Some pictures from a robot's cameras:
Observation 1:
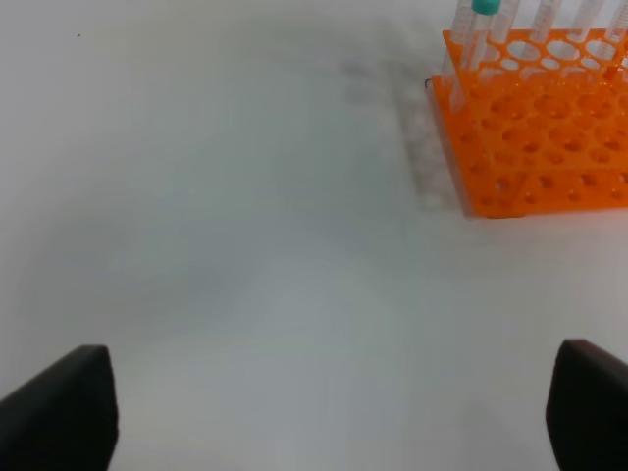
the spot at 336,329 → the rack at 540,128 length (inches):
7.4
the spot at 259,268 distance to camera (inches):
14.2
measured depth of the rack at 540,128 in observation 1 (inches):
15.3
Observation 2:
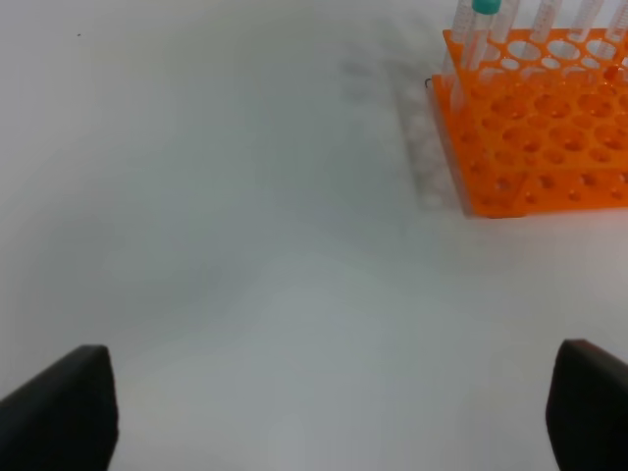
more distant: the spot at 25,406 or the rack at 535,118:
rack at 535,118
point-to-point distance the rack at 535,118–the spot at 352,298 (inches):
6.7
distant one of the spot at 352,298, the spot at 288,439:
spot at 352,298
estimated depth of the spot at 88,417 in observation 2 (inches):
4.3
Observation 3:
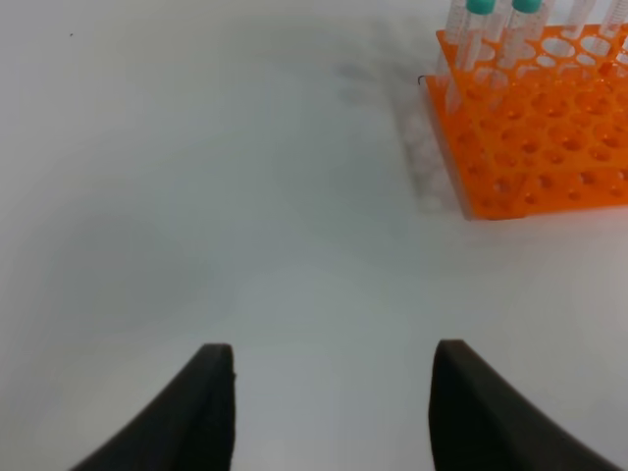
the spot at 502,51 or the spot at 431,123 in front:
spot at 502,51
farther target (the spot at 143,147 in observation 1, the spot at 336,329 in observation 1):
spot at 143,147 in observation 1
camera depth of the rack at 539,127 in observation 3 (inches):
15.1
